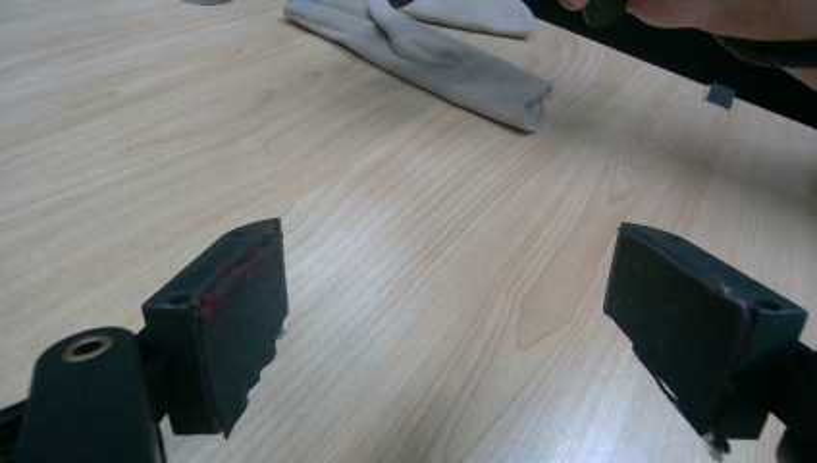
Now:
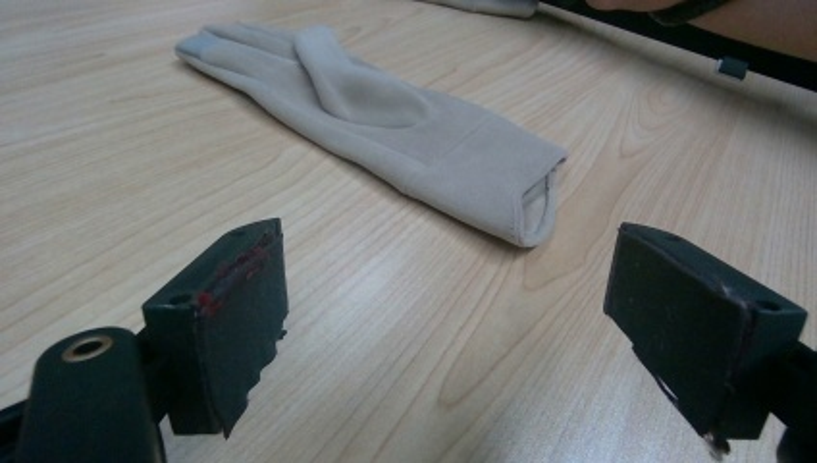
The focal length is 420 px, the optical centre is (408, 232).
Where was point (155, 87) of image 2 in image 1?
[167, 130]
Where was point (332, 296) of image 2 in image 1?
[346, 357]
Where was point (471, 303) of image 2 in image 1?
[471, 362]
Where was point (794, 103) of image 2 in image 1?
[774, 136]
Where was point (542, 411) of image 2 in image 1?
out of view
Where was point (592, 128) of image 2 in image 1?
[584, 169]
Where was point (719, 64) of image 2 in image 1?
[707, 91]
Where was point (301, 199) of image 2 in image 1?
[314, 255]
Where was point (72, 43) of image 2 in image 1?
[82, 79]
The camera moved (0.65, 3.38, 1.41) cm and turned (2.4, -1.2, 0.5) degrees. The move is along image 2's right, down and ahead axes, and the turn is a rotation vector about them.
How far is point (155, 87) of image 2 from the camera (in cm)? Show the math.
Same point in image 1: (167, 130)
Lens distortion: small
Corrected for the turn = (167, 130) rotated by (-2.4, 1.2, -0.5) degrees = (180, 152)
Parallax in y = 152 - 87 = 65 px
Pixels from centre = 152 - 232 = -80 px
Depth = (focal length * move down - pixels from centre * move ahead) / parallax = (420 * 3.38 - (-80) * 1.41) / 65 = (1419.6 - (-112.8)) / 65 = 1532.4 / 65 = 23.6 cm
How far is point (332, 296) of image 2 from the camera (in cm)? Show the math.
Same point in image 1: (346, 357)
Lens distortion: small
Corrected for the turn = (346, 357) rotated by (-2.4, 1.2, -0.5) degrees = (355, 377)
Parallax in y = 377 - 296 = 81 px
Pixels from centre = 377 - 232 = 145 px
Depth = (focal length * move down - pixels from centre * move ahead) / parallax = (420 * 3.38 - 145 * 1.41) / 81 = (1419.6 - 204.45) / 81 = 1215.15 / 81 = 15.0 cm
